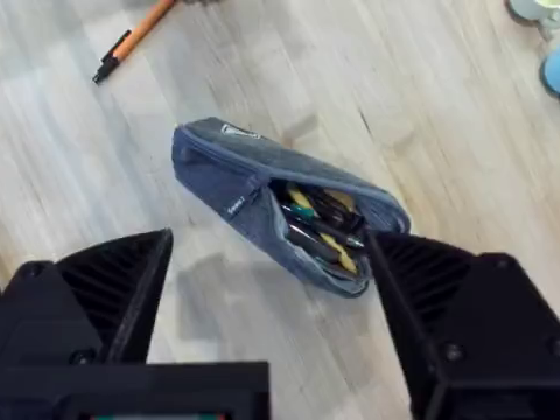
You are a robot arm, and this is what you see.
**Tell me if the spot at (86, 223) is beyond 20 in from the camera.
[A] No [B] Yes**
A

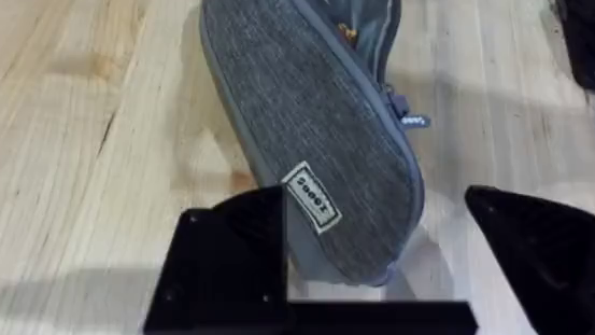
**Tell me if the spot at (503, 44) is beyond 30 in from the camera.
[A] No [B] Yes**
A

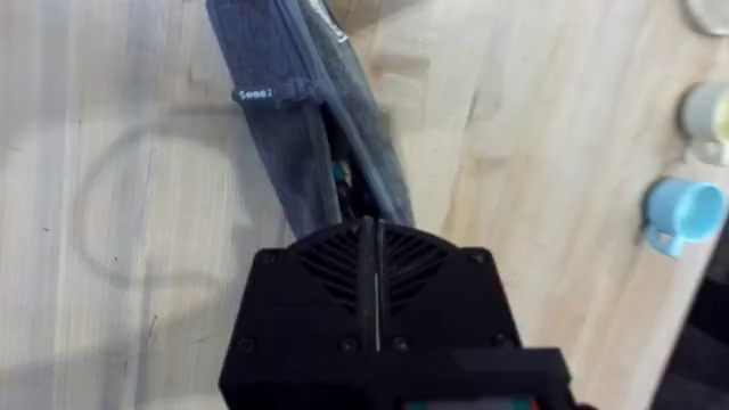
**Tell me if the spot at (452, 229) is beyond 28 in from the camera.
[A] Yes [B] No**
B

